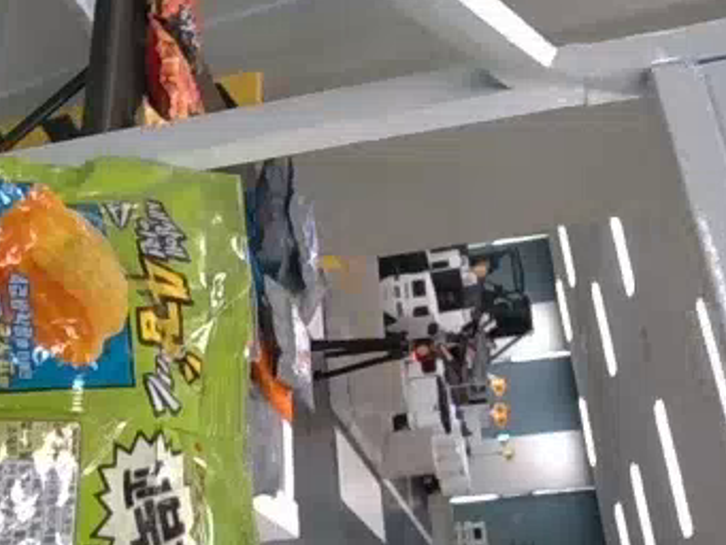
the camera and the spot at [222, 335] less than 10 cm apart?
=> no
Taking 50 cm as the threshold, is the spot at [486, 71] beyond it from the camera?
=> no
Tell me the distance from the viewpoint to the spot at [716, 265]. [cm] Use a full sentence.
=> The z-distance from the camera to the spot at [716, 265] is 25.1 cm.
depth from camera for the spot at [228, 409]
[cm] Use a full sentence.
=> The estimated depth of the spot at [228, 409] from the camera is 27.1 cm.
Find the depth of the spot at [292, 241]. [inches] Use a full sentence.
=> The spot at [292, 241] is at a depth of 62.3 in.
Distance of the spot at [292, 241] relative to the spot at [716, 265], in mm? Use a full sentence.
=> The spot at [292, 241] lies at a distance from the spot at [716, 265] of about 1353 mm.
